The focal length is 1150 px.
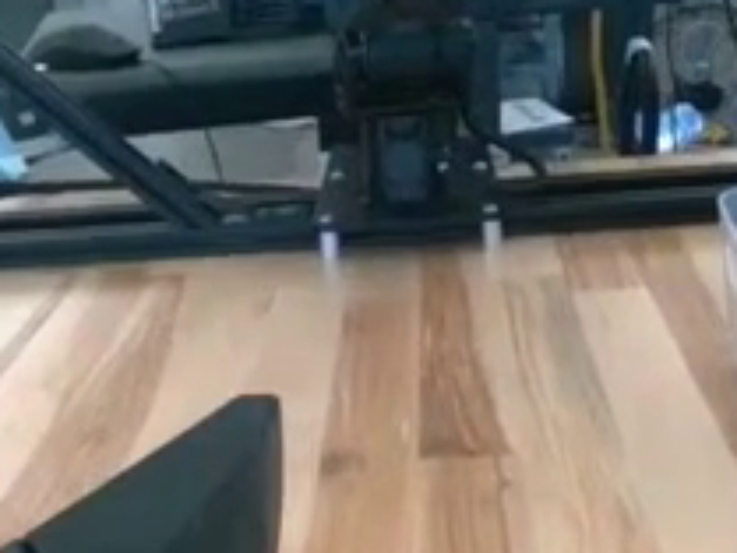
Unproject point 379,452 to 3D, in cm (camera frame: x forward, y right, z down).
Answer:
(50.6, 0.5, 7.6)

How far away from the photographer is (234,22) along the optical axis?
0.608 metres

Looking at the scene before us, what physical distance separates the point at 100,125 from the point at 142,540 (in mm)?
703

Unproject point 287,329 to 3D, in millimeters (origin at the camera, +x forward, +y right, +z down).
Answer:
(642, -44, 29)

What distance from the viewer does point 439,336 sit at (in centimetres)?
61.4

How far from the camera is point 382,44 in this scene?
0.714m

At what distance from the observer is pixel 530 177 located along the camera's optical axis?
812 mm

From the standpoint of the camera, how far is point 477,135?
75.9cm

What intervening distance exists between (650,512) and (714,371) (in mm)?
127

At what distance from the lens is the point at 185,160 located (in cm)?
105.5

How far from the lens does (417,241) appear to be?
0.753 metres

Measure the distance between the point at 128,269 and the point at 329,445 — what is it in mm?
287

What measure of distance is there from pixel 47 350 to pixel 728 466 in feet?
1.213

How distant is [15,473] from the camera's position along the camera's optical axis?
51.4 cm

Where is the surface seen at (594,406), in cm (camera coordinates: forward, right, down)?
(52.6, 10.4, 6.0)

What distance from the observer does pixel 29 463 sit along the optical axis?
0.523 meters

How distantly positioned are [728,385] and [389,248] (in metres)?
0.273

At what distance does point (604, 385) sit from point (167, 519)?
1.582 ft
